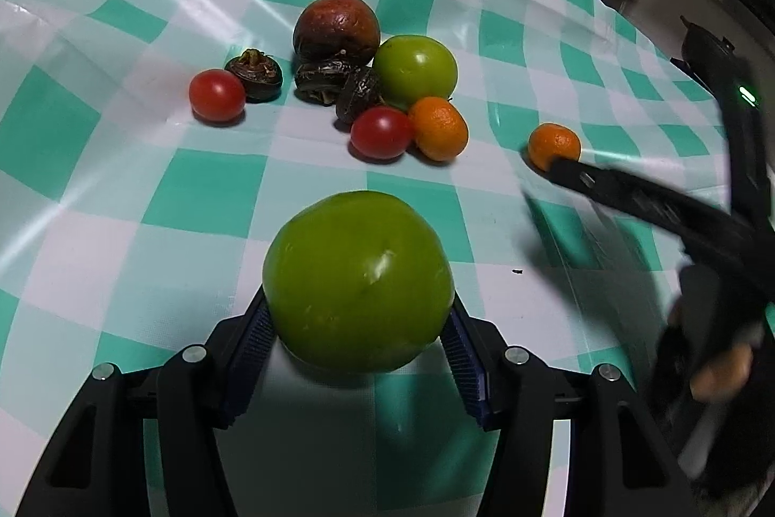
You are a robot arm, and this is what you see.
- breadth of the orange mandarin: 4 centimeters
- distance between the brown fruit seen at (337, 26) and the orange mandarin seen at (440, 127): 10 centimeters
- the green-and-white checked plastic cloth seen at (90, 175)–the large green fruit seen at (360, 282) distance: 16 centimeters
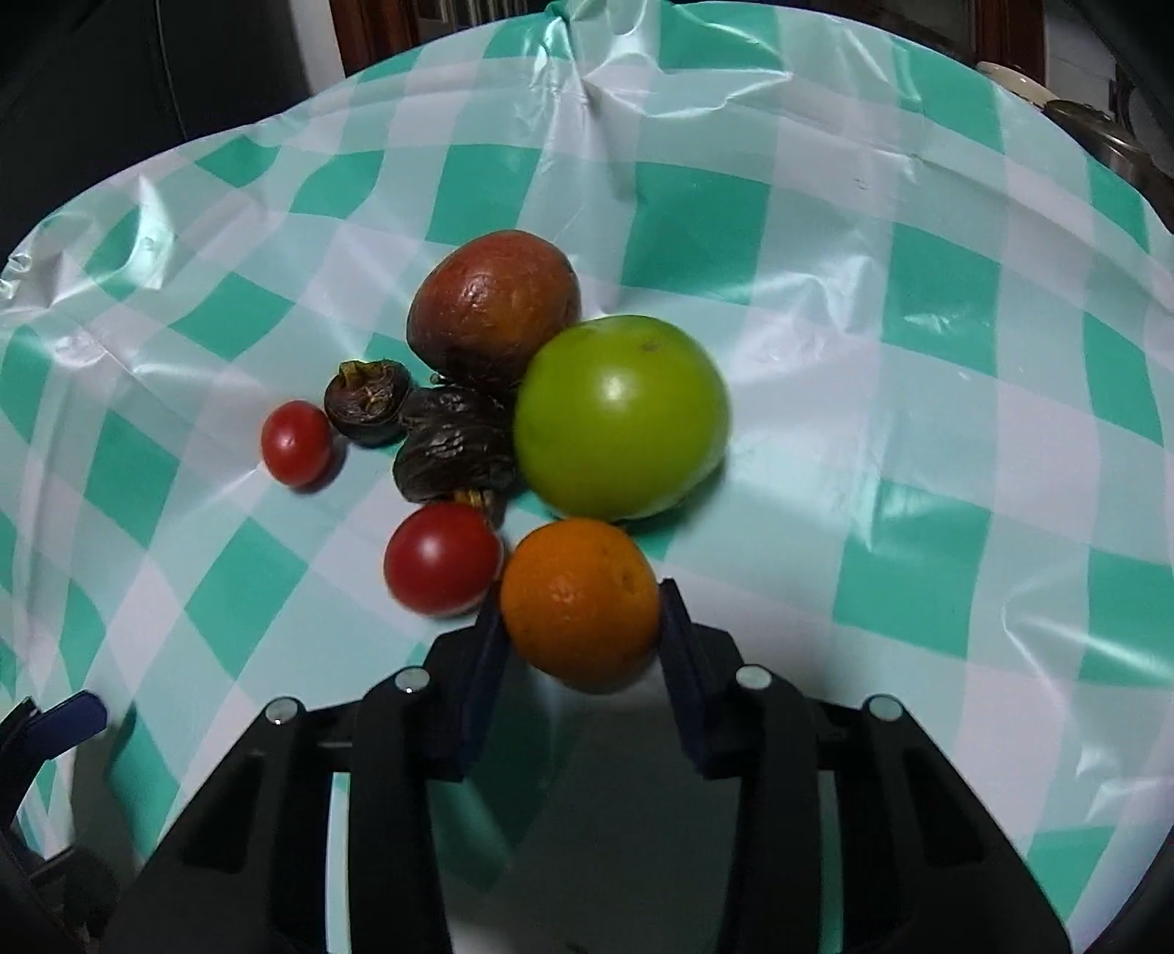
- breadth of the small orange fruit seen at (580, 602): 4 centimeters
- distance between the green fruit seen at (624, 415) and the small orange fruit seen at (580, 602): 5 centimeters
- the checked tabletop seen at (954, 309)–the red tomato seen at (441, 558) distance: 21 centimeters
